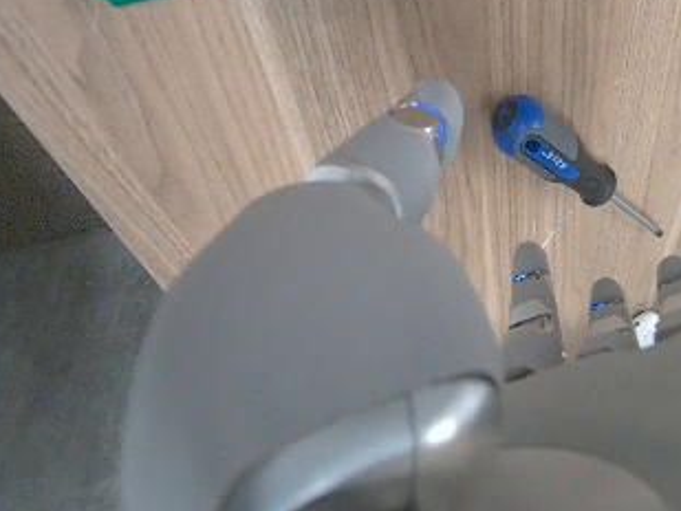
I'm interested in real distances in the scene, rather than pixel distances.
dist the point at column 373, row 7 to the point at column 23, row 219?
~55.6 in
If I drew a straight line from the point at column 131, row 27 to the point at column 563, row 40, how long would it be?
They're about 8.2 in apart.
Depth reading at the point at column 221, row 84?
Roughly 10.1 in from the viewpoint.
